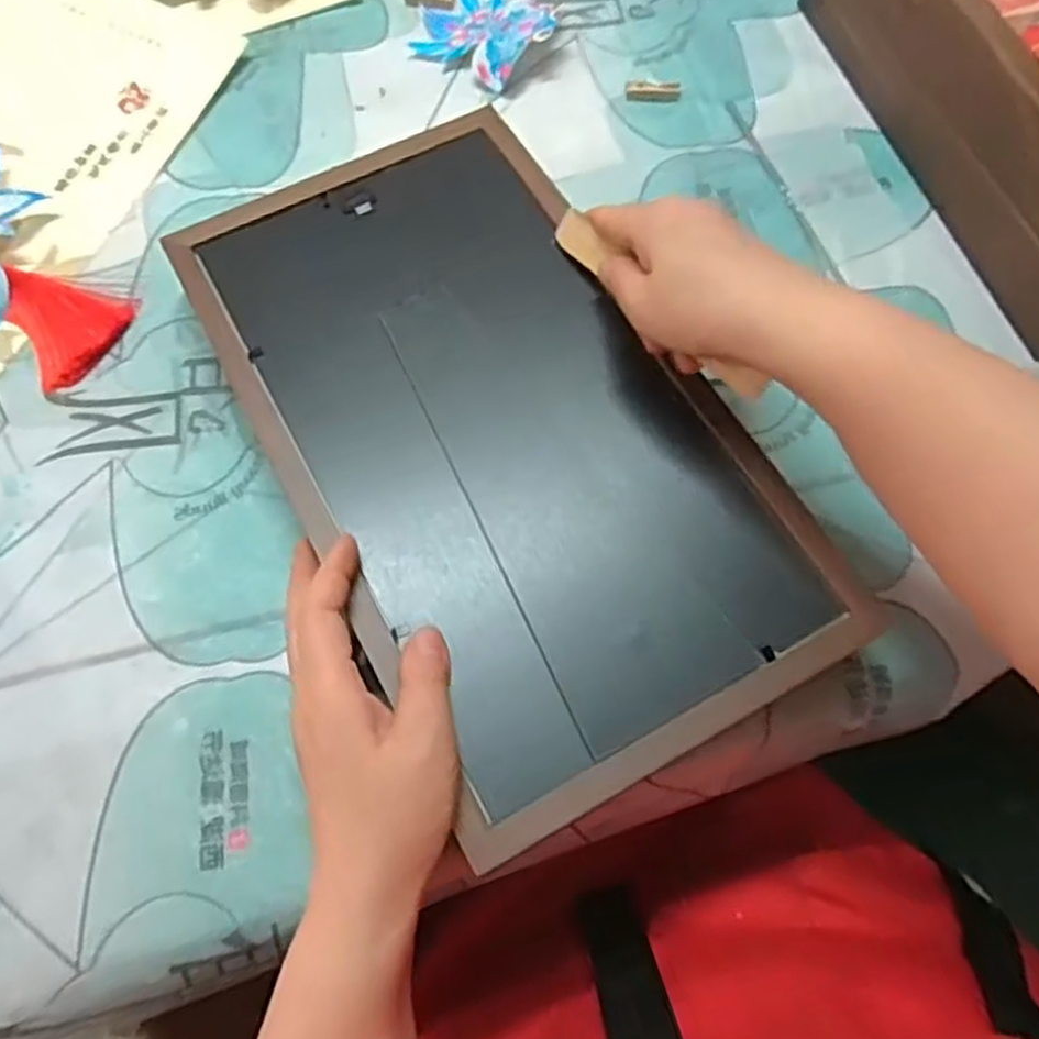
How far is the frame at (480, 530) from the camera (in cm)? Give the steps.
Edge pixels: (370, 154), (680, 760)
Physical size ≈ 32.3 cm
Apparent size = √((680 - 370)² + (760 - 154)²) = 681 px
Focal length ≈ 840 px
Distance from the camera = focal length · physical size / apparent size = 840 · 32.3 / 681 = 39.8 cm
